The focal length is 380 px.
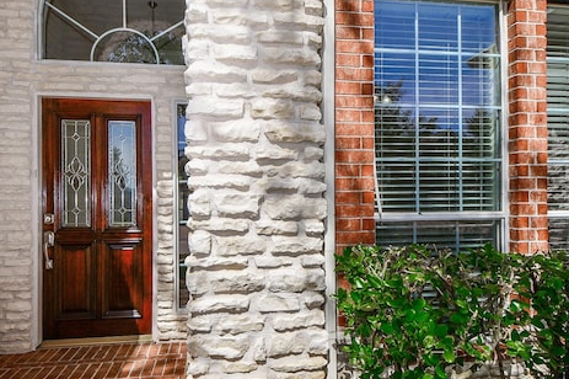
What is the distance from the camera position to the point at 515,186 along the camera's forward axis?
2688mm

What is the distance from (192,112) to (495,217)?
2.15 m

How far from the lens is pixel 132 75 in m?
3.76

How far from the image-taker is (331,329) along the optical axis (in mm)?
2090

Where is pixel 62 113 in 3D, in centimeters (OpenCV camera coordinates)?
(-225, -76, 367)

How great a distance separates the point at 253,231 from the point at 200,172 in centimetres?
41

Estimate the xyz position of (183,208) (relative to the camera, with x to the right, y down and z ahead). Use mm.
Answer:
(-1063, 203, 3868)

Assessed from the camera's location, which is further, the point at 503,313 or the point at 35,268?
the point at 35,268

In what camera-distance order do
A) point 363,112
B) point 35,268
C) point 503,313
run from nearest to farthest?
point 503,313 < point 363,112 < point 35,268

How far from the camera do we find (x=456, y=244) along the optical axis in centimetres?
268

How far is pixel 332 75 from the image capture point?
2.19m

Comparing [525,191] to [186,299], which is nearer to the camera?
[525,191]

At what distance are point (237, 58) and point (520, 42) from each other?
1970 millimetres

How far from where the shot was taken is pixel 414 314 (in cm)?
159

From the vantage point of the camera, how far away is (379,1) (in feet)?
8.66

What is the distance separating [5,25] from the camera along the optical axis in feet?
11.4

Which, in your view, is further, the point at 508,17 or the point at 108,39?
the point at 108,39

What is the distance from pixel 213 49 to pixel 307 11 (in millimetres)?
569

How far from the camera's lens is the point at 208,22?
1.95 metres

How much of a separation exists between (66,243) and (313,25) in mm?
3143

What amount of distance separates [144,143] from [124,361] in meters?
2.11

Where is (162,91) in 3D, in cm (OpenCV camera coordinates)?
(-125, -99, 382)

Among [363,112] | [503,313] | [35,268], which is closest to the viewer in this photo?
[503,313]
